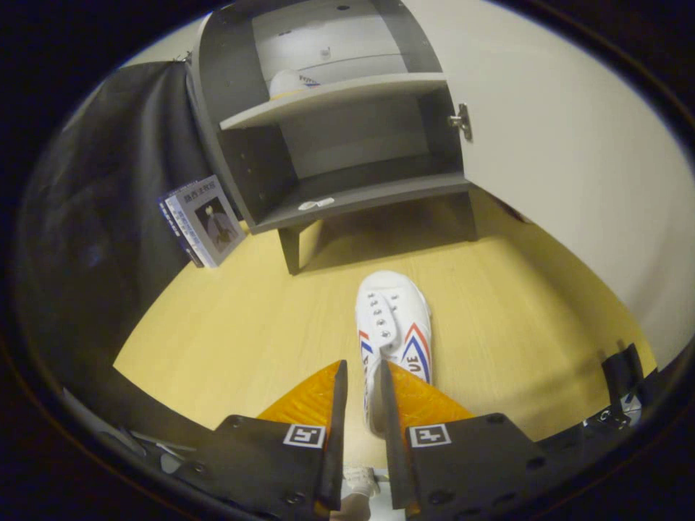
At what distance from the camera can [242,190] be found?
0.326 m

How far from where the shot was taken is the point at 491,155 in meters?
0.215

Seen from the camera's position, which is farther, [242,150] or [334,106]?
[334,106]

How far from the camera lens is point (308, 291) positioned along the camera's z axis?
15.05 inches

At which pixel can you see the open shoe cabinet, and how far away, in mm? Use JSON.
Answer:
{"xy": [334, 131], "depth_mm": 508}

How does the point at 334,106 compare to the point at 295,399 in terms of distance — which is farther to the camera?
the point at 334,106

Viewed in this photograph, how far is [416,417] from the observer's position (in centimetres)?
7.5

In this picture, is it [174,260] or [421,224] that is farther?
[174,260]

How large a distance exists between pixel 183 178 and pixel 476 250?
0.967 m

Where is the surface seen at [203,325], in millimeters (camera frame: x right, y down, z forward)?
(-283, 139, 385)

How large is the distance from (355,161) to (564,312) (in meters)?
0.577

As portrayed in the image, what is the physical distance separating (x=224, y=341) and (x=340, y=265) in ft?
0.827

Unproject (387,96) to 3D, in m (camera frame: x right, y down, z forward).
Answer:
(0.070, -0.384, 0.366)

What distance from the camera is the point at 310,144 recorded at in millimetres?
534

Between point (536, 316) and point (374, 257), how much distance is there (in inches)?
10.99

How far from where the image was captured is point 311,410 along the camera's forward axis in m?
0.085

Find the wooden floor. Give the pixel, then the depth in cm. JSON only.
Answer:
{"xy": [226, 326], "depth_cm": 36.5}

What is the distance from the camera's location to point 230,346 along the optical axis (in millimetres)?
324

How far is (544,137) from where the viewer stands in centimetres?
11.7
